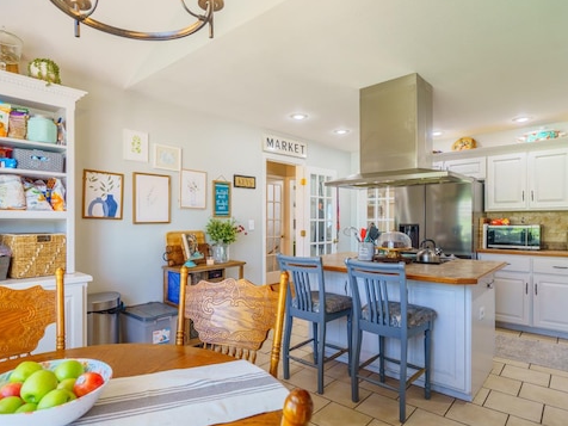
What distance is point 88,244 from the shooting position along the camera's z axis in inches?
112

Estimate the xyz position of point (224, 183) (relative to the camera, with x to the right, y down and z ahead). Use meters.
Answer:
(-0.69, -0.34, 3.93)

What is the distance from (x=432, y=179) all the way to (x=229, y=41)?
2.04m

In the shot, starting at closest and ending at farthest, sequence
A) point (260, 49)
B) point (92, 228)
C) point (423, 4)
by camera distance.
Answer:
1. point (423, 4)
2. point (260, 49)
3. point (92, 228)

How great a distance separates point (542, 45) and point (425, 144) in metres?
0.95

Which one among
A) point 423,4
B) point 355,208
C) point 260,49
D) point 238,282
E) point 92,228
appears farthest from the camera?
point 355,208

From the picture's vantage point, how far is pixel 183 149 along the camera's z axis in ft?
11.6

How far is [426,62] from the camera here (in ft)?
8.66

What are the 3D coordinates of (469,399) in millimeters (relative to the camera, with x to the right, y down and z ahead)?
(1243, 1259, 2362)

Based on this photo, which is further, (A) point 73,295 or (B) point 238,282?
(A) point 73,295

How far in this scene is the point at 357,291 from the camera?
7.80 ft

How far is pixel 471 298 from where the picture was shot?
7.63 ft

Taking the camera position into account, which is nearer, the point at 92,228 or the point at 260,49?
the point at 260,49

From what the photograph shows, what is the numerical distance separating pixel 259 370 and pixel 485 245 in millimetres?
3984

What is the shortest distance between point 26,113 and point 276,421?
2.58 meters

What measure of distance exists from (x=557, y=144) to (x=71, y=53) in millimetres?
4865

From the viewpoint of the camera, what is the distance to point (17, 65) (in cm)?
227

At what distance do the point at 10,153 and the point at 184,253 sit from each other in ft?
5.34

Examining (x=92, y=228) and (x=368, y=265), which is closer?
(x=368, y=265)

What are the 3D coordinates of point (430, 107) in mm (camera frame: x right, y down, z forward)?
(1262, -909, 3106)

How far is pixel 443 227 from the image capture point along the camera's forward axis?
4.29 m

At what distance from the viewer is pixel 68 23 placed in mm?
2422

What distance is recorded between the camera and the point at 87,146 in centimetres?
285
